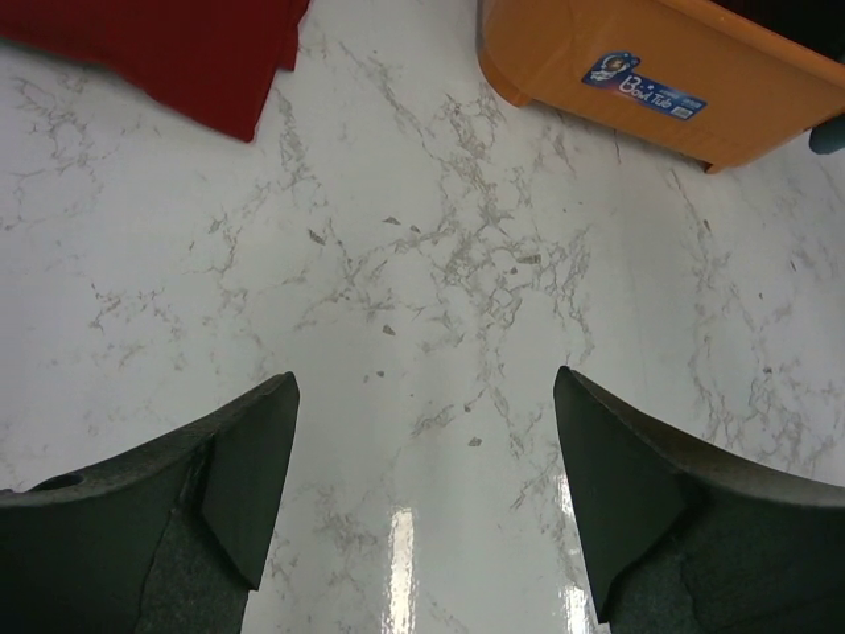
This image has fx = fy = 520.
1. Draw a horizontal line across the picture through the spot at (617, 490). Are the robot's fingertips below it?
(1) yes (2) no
(2) no
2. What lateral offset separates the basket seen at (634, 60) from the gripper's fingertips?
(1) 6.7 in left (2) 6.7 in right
(2) 6.7 in right
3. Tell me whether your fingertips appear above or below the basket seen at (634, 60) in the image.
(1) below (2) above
(1) below
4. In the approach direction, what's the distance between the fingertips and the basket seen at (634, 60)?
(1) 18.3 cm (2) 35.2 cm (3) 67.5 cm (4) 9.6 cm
(2) 35.2 cm
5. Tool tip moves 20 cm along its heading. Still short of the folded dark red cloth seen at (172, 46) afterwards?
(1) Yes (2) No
(1) Yes
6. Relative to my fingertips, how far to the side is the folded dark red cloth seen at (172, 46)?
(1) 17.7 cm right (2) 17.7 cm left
(2) 17.7 cm left
